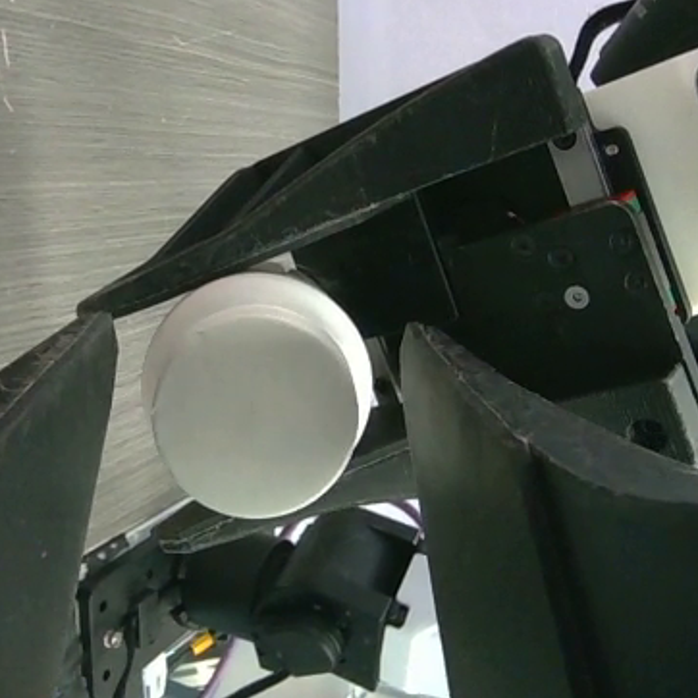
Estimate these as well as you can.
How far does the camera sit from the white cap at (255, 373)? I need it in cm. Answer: About 14.0 centimeters.
